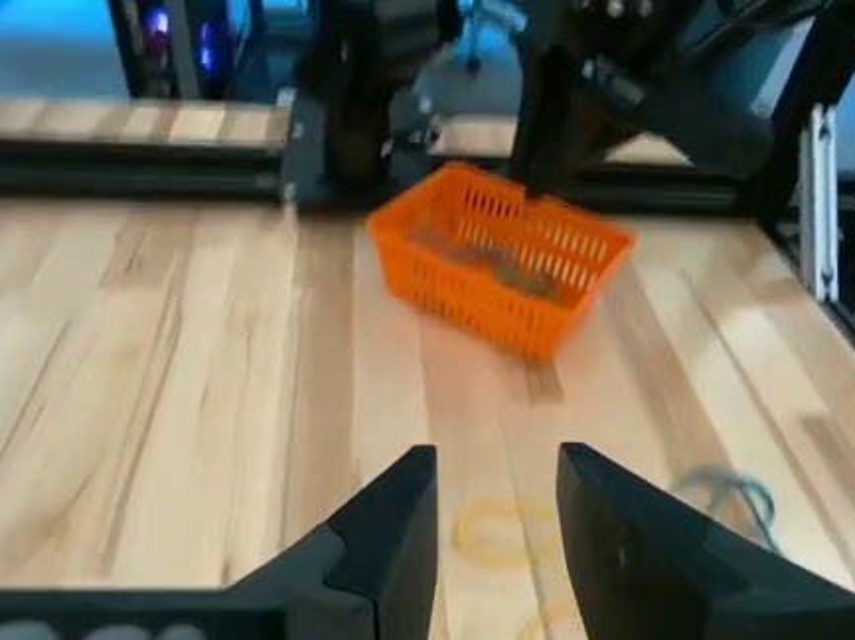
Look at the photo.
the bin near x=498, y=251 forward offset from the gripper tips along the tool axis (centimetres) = 40.2
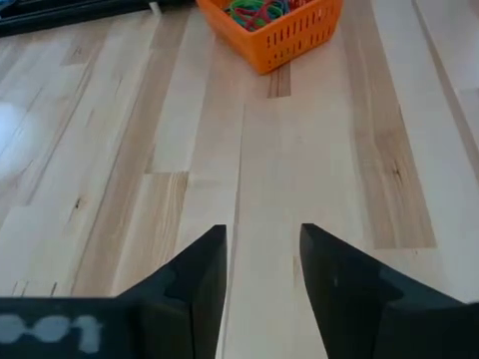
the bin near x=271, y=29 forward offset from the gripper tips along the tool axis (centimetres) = 21.1
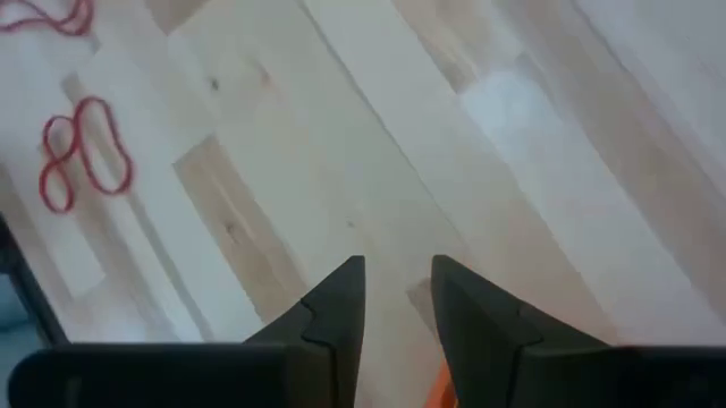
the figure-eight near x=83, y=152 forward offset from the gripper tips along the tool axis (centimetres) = 16.3
